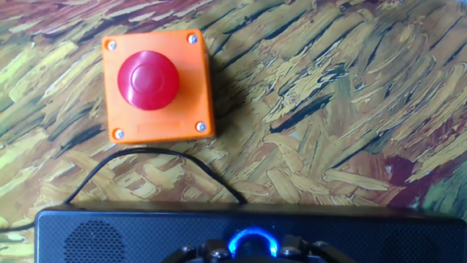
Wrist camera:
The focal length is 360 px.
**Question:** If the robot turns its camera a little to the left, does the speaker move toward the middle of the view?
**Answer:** Yes.

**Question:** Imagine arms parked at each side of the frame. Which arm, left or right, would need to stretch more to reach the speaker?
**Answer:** Right.

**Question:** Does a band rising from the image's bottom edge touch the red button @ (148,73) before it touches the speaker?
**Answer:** No.

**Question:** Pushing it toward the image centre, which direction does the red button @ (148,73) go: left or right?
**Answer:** Right.

